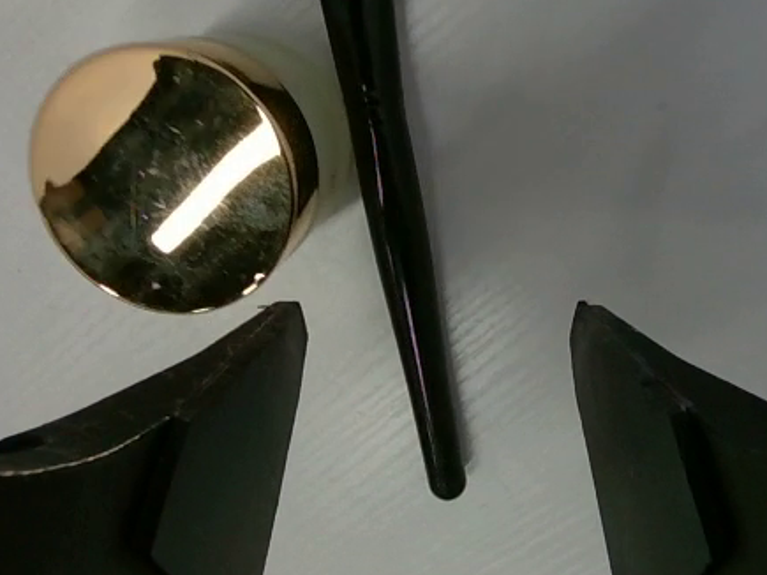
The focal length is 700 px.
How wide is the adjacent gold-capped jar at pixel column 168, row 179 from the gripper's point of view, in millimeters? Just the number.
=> 54
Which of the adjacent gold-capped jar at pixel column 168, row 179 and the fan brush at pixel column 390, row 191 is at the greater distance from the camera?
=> fan brush
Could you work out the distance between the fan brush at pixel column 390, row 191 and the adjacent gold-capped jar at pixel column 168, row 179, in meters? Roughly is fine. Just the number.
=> 0.05
